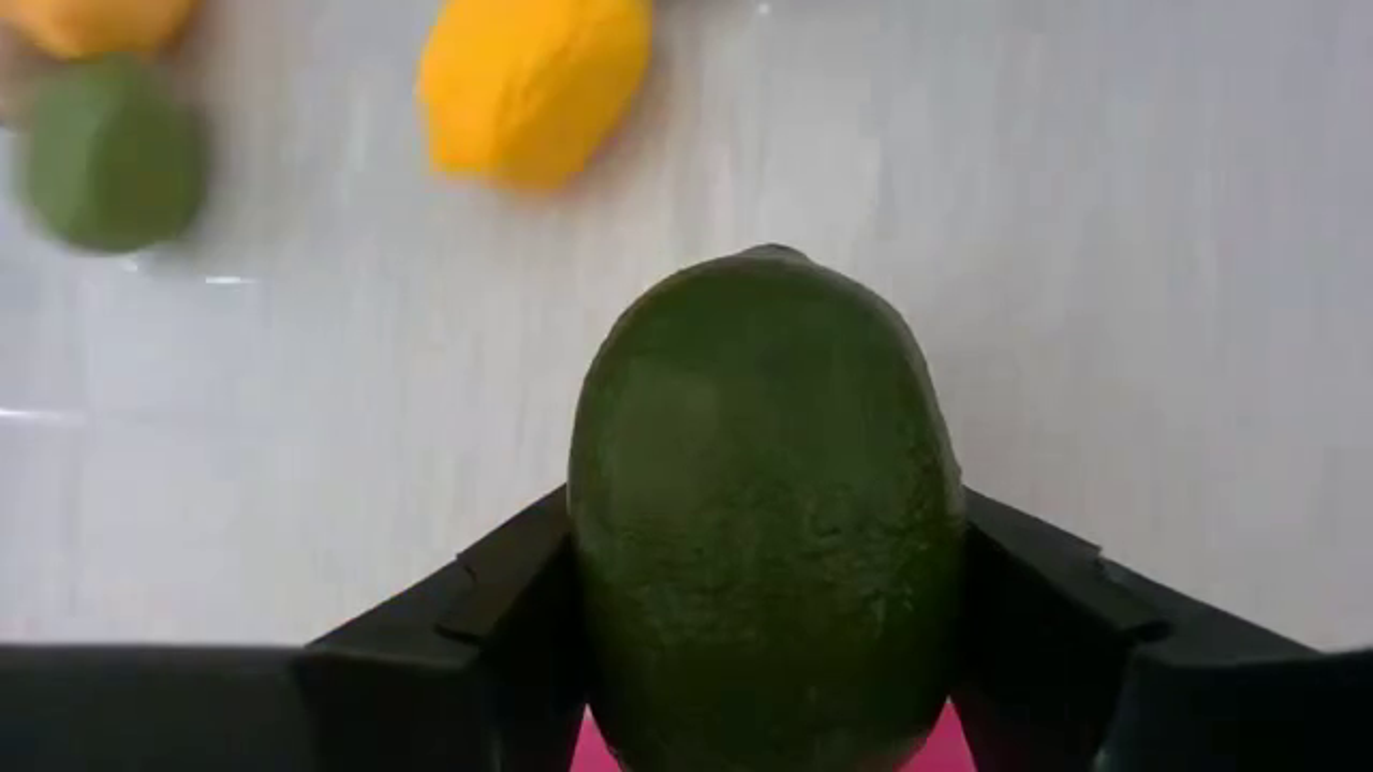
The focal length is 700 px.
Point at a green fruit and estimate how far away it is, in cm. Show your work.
Pixel: (112, 168)
Endpoints: (113, 56), (113, 251)
Size in the image = 251 − 56 = 195 px
True size ≈ 6.1 cm
Distance from the camera = focal length × true size / size in the image = 700 × 6.1 / 195 = 21.9 cm
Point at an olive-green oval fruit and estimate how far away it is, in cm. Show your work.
Pixel: (764, 492)
Endpoints: (571, 509), (962, 509)
Size in the image = 962 − 571 = 391 px
True size ≈ 4.4 cm
Distance from the camera = focal length × true size / size in the image = 700 × 4.4 / 391 = 7.9 cm
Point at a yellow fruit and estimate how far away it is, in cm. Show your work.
Pixel: (537, 63)
Endpoints: (419, 94), (631, 94)
Size in the image = 631 − 419 = 212 px
True size ≈ 5.6 cm
Distance from the camera = focal length × true size / size in the image = 700 × 5.6 / 212 = 18.5 cm
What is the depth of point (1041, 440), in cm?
17.8
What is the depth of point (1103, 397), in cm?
17.5
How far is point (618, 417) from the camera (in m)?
0.077
